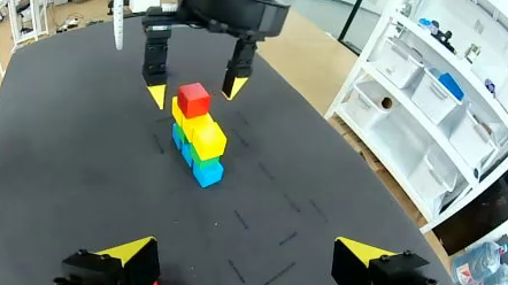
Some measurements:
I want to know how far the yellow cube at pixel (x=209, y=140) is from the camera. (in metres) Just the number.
0.277
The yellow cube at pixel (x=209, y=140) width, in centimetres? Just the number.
4.1
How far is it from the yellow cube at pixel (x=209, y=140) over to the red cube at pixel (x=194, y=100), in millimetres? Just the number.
50
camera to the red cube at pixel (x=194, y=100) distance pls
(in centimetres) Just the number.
26.9
